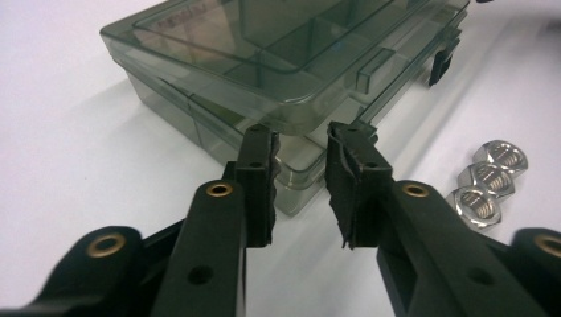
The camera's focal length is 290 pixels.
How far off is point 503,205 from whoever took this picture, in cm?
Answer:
approx. 15.0 centimeters
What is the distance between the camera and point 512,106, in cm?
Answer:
approx. 20.0 centimeters
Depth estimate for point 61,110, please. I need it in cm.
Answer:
approx. 17.9 centimeters
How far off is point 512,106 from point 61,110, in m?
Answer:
approx. 0.302 meters
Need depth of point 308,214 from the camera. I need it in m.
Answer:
approx. 0.143 meters
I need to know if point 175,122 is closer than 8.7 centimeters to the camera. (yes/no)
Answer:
no
